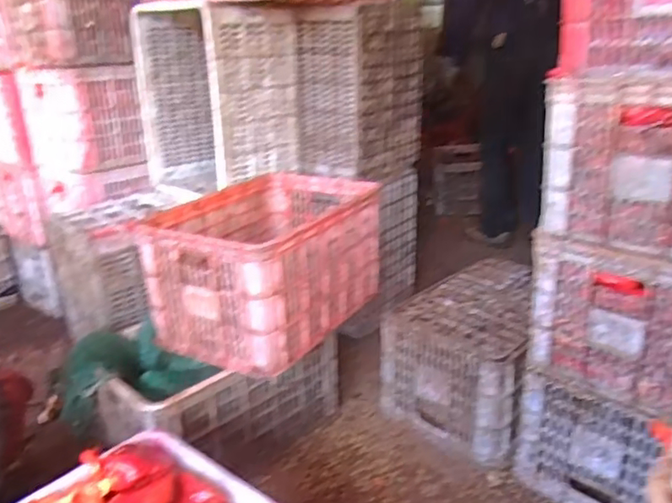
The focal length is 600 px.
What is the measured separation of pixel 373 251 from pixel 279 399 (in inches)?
16.63

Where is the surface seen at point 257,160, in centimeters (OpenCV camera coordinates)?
(-22.3, -25.6, 169.0)

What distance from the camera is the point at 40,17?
5.394 ft

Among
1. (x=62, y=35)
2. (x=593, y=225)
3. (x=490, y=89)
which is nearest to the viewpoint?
(x=593, y=225)

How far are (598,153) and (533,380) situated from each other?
48.7 cm

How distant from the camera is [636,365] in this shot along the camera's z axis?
1.074 metres

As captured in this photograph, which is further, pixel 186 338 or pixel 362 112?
pixel 362 112

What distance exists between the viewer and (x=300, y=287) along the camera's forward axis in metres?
1.223

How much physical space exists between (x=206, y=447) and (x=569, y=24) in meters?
1.062

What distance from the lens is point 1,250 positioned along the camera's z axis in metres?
2.145

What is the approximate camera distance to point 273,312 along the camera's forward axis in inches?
45.89

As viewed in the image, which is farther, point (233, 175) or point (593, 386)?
point (233, 175)

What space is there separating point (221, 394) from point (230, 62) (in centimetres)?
83.0

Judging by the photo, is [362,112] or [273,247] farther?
[362,112]

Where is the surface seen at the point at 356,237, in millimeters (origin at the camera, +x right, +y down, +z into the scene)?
(49, -33, 1405)

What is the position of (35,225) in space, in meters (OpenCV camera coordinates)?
(-1.009, -0.087, 2.013)

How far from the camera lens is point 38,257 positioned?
2.134m

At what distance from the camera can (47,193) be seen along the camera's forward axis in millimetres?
1904

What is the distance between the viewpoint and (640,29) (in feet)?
3.123

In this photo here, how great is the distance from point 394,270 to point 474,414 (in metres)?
0.748

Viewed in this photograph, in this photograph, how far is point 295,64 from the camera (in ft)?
5.529

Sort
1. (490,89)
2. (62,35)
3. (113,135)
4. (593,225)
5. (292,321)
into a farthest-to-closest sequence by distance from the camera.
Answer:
(490,89) → (113,135) → (62,35) → (292,321) → (593,225)

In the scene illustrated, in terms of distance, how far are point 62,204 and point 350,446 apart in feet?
3.734
